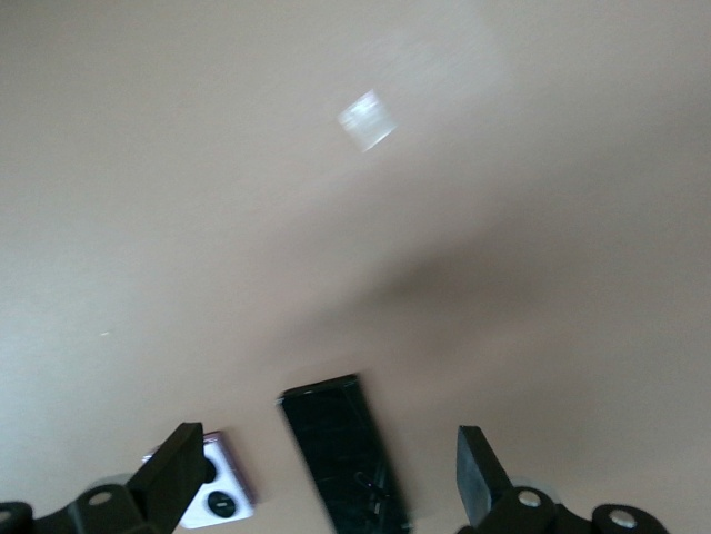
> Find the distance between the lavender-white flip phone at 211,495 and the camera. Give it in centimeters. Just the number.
39
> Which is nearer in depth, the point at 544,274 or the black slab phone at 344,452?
point at 544,274
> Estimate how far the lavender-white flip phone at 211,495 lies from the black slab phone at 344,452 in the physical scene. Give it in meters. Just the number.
0.14
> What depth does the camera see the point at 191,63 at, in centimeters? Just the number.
29
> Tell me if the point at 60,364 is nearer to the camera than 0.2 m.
No
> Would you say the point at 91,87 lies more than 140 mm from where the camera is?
Yes
